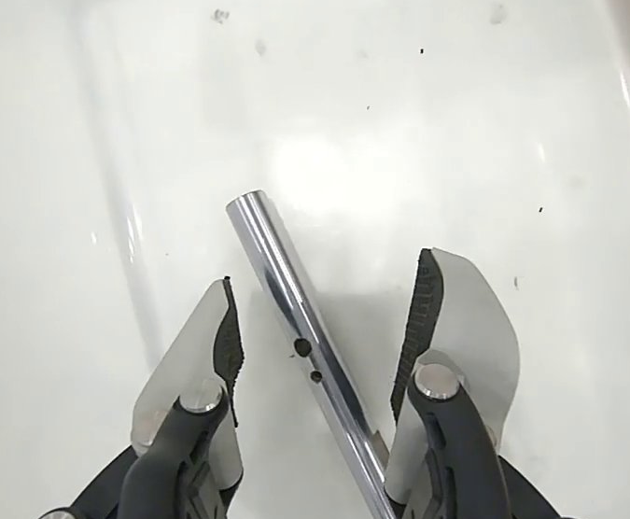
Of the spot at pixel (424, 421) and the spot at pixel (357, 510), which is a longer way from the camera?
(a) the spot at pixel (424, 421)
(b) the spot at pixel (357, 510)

b

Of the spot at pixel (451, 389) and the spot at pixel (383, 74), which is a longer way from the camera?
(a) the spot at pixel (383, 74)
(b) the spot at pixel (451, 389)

a

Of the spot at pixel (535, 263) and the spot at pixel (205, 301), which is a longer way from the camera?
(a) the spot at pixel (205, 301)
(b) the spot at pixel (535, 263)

b

